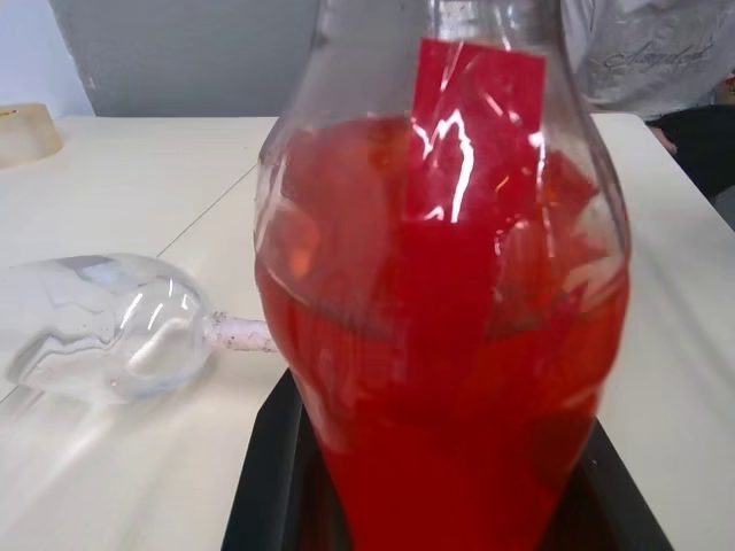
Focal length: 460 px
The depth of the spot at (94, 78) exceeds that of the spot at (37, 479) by 48 cm.
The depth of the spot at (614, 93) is 95 cm.
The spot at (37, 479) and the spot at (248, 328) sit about 12 cm from each other.
